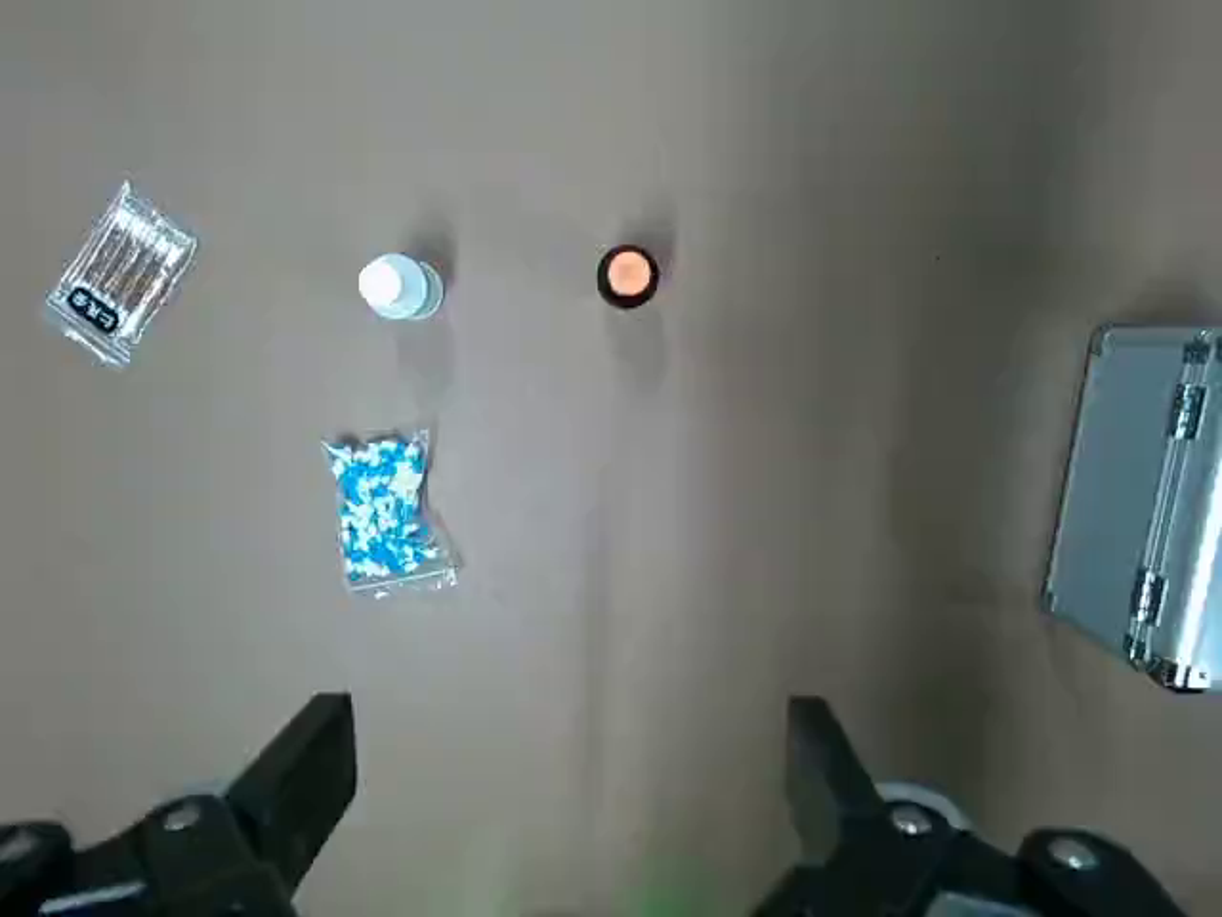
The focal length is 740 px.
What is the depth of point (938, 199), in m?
0.586
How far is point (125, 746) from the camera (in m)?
0.661
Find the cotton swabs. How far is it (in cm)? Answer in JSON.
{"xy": [117, 268], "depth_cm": 58.8}
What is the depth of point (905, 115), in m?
0.574
